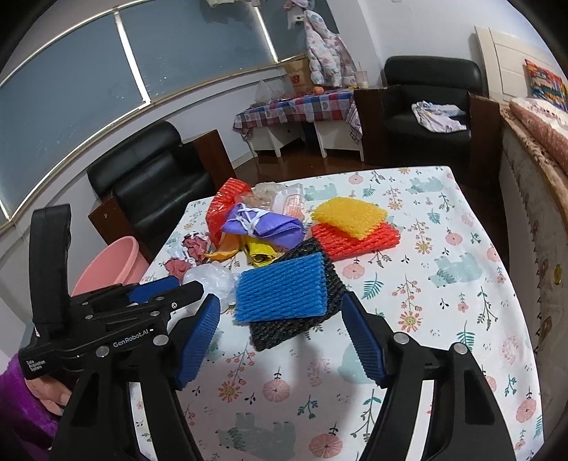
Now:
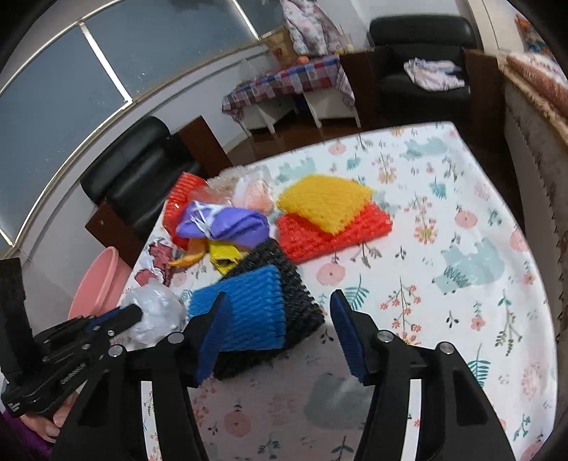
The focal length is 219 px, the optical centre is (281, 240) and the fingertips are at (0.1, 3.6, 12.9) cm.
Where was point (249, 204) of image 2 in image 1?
[287, 213]
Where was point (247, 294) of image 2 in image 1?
[299, 272]
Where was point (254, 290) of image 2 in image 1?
[305, 270]
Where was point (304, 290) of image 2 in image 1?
[336, 277]
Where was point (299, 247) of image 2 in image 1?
[332, 248]
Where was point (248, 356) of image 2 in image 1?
[290, 327]
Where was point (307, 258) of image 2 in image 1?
[336, 257]
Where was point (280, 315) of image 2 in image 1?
[324, 291]
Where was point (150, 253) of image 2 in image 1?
[184, 244]
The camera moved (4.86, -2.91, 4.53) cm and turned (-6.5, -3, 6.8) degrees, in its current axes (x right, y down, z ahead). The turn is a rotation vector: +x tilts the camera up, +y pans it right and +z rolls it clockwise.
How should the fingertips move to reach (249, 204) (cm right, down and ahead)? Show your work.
Match in image 1: (287, 213)
Lens distortion: small
Without the rotation = (287, 213) rotated by (6.5, 3, -6.8) degrees = (294, 186)
Parallax in x = 294 - 249 = 45 px
Pixels from centre = 294 - 281 = 13 px
Depth = (focal length · move right - pixels from centre · move ahead) / parallax = (219 · 4.86 - 13 · 4.53) / 45 = (1064.34 - 58.89) / 45 = 1005.45 / 45 = 22.3 cm
Right of the camera ≈ -3.3 cm
Down from the camera ≈ -3.8 cm
From the fingertips = (right, down, depth) - fingertips = (-3.3, -3.8, 22.3) - (0.1, 3.6, 12.9) = (-3.4, -7.4, 9.4) cm
Would closing now pinch that exact spot? no
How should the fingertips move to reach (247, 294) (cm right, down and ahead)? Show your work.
Match in image 1: (299, 272)
Lens distortion: small
Without the rotation = (299, 272) rotated by (6.5, 3, -6.8) degrees = (313, 244)
Parallax in x = 313 - 247 = 66 px
Pixels from centre = 313 - 281 = 32 px
Depth = (focal length · move right - pixels from centre · move ahead) / parallax = (219 · 4.86 - 32 · 4.53) / 66 = (1064.34 - 144.96) / 66 = 919.38 / 66 = 13.9 cm
Right of the camera = (x - centre x) · depth / focal length = (247 - 281) · 13.9 / 219 = -2.2 cm
Down from the camera = (y - centre y) · depth / focal length = (294 - 240) · 13.9 / 219 = 3.4 cm
From the fingertips = (right, down, depth) - fingertips = (-2.2, 3.4, 13.9) - (0.1, 3.6, 12.9) = (-2.3, -0.2, 1.0) cm
Would closing now pinch that exact spot? maybe
